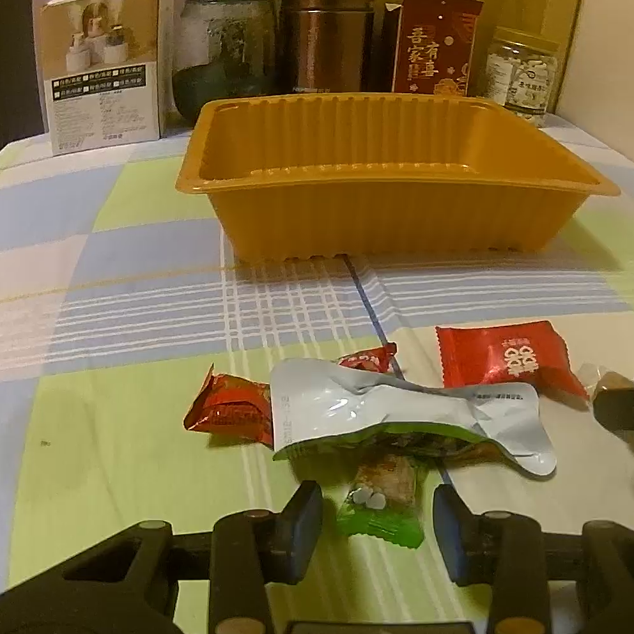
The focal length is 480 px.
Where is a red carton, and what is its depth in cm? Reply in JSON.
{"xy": [434, 43], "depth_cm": 47.9}
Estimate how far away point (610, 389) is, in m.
0.197
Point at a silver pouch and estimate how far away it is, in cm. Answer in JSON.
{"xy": [394, 407], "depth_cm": 17.4}
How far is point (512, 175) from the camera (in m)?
0.369
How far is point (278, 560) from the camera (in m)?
0.093
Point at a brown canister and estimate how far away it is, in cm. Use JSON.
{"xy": [325, 38], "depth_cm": 43.7}
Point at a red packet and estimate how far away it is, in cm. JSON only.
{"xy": [505, 360], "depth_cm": 20.6}
